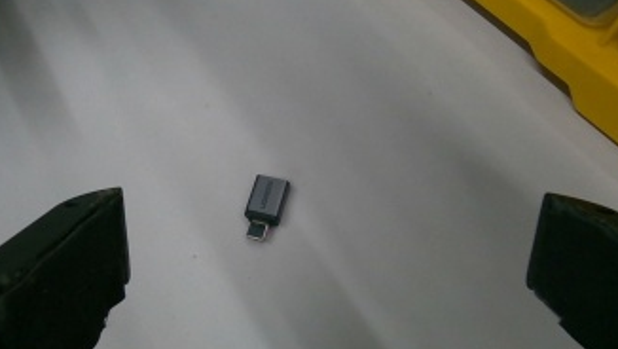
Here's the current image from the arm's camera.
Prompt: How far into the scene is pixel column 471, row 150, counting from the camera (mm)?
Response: Maybe 180 mm.

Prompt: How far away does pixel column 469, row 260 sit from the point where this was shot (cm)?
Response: It's roughly 16.1 cm from the lens.

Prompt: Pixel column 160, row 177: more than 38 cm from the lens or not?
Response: no

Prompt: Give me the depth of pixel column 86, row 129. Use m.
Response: Its depth is about 0.198 m.

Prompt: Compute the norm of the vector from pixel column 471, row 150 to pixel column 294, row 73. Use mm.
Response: Roughly 89 mm.

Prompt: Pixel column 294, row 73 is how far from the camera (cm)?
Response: Looks like 20.3 cm.

